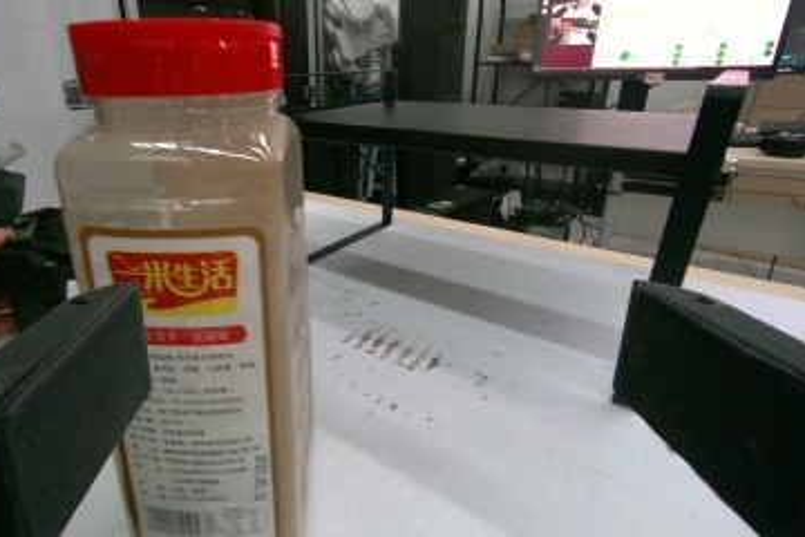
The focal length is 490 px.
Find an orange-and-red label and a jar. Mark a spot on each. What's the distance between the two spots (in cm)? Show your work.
Orange-and-red label: pixel (188, 283), depth ≈ 14.4 cm
Jar: pixel (180, 173), depth ≈ 13.6 cm
Offset in the image plane ≈ 3.1 cm
Depth offset = 14.4 - 13.6 = 0.8 cm
Distance = √(offset in the image plane² + depth offset²) = √(3.1² + 0.8²) = 3.2 cm
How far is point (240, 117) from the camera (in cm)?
14.5
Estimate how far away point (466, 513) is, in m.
0.225
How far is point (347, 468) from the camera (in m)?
0.250
